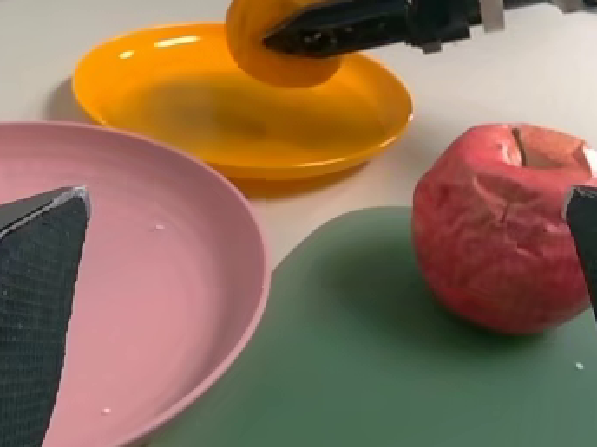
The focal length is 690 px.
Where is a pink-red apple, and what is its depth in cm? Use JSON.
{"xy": [492, 234], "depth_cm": 23.0}
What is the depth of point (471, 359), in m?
0.245
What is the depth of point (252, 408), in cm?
21.8
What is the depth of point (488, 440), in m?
0.214
